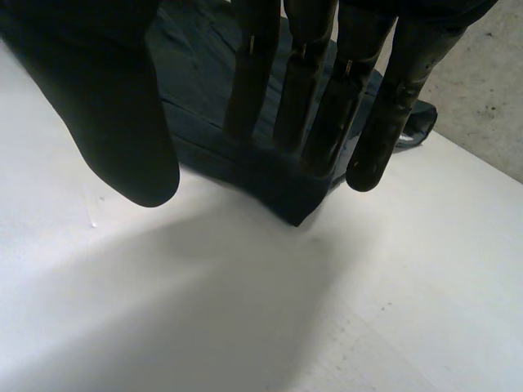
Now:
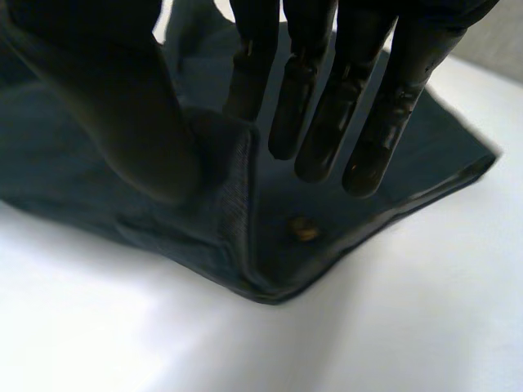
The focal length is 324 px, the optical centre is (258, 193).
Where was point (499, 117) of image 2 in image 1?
[439, 161]
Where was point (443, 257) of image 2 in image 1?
[372, 282]
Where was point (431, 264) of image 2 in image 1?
[356, 288]
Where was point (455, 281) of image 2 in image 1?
[385, 314]
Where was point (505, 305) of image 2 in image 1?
[446, 353]
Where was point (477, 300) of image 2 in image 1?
[412, 342]
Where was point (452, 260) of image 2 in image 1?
[383, 288]
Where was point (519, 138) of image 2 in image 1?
[457, 182]
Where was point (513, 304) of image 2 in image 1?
[456, 353]
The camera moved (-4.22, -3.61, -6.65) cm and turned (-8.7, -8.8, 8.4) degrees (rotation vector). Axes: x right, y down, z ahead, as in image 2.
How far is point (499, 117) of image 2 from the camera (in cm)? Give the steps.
In image 1: (439, 161)
Lens distortion: small
Without the rotation = (439, 161) rotated by (8.7, 8.8, -8.4) degrees = (507, 70)
Disparity in y = 70 - 117 = -47 px
Pixels from centre = 70 - 193 = -123 px
Depth = (focal length * move down - pixels from centre * move ahead) / disparity = (324 * (-3.61) - (-123) * (-6.65)) / (-47) = (-1169.64 - 817.95) / (-47) = -1987.59 / (-47) = 42.3 cm
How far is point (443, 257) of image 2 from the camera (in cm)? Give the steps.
In image 1: (372, 282)
Lens distortion: small
Without the rotation = (372, 282) rotated by (8.7, 8.8, -8.4) degrees = (437, 213)
Disparity in y = 213 - 257 = -44 px
Pixels from centre = 213 - 193 = 20 px
Depth = (focal length * move down - pixels from centre * move ahead) / disparity = (324 * (-3.61) - 20 * (-6.65)) / (-44) = (-1169.64 - (-133)) / (-44) = -1036.64 / (-44) = 23.6 cm
